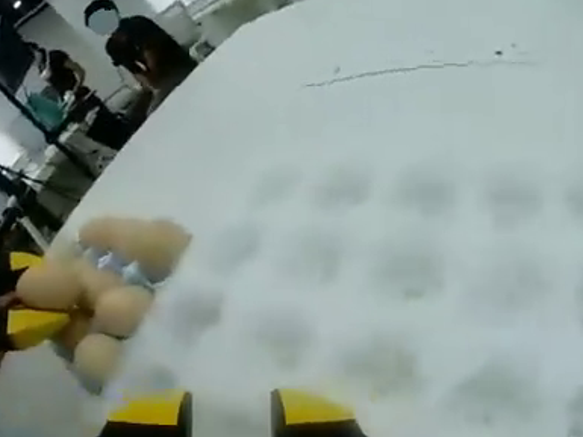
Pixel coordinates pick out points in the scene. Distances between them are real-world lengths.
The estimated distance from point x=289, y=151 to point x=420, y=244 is 18.1 cm.
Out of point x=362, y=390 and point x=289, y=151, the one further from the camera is point x=289, y=151.
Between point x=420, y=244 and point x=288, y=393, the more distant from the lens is point x=420, y=244.
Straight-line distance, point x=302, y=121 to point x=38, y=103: 169.5 cm.
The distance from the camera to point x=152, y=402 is 8.0 cm.
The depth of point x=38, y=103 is 122.9 cm.
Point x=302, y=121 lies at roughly 32.7 cm from the camera.
